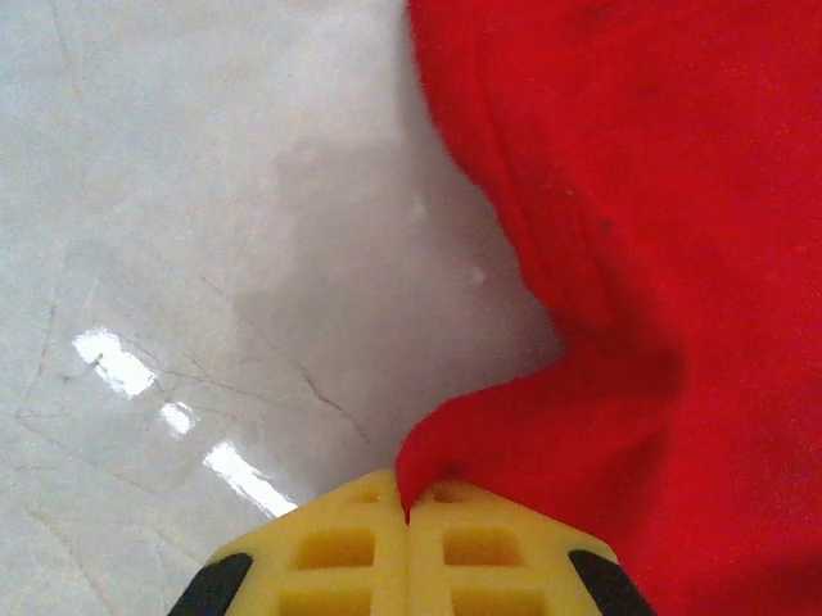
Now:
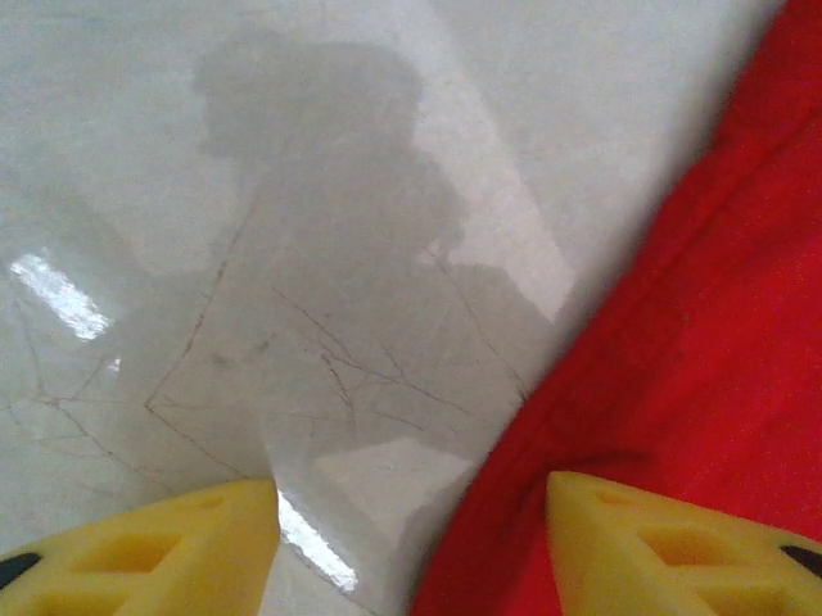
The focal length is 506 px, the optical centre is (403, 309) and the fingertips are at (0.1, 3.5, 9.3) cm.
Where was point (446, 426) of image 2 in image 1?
[252, 413]
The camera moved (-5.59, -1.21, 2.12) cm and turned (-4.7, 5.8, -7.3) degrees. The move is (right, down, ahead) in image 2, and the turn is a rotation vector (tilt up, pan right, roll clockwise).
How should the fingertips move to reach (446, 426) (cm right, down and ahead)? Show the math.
In image 1: (252, 413)
Lens distortion: small
Without the rotation = (252, 413) rotated by (4.7, -5.8, 7.3) degrees = (187, 350)
Shift in x = 187 - 446 = -259 px
Pixels from centre = 187 - 403 = -216 px
Depth = (focal length * move right - pixels from centre * move ahead) / shift = (506 * (-5.59) - (-216) * 2.12) / (-259) = (-2828.54 - (-457.92)) / (-259) = -2370.62 / (-259) = 9.2 cm
Right of the camera = (x - centre x) * depth / focal length = (446 - 403) * 9.2 / 506 = 0.8 cm
Down from the camera = (y - centre y) * depth / focal length = (426 - 309) * 9.2 / 506 = 2.1 cm
Offset = (right, down, depth) - fingertips = (0.8, 2.1, 9.2) - (0.1, 3.5, 9.3) = (0.7, -1.4, -0.1) cm
Between the fingers? maybe
